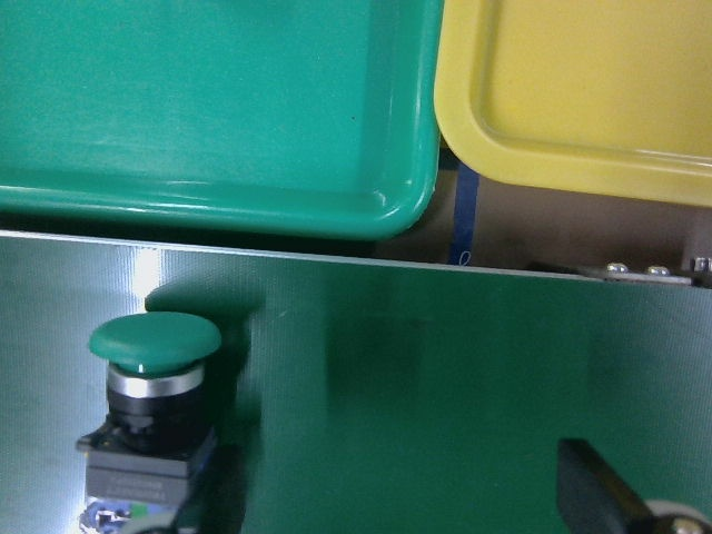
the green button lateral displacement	Left: 2.9 in
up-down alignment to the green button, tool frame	Up: 1.4 in
